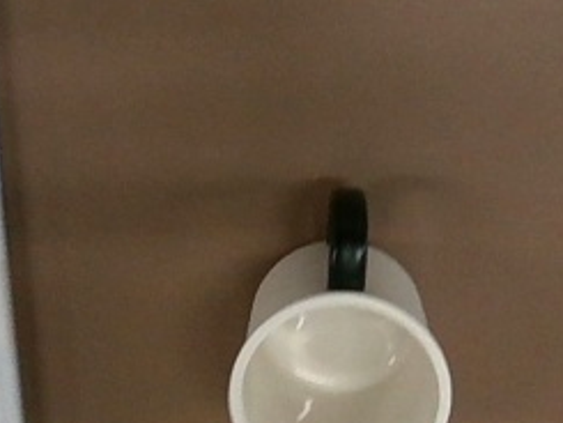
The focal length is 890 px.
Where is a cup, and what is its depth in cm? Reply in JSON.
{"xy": [343, 382], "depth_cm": 46.1}
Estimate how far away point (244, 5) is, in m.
0.419
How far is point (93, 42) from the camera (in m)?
0.425
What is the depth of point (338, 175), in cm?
43.9
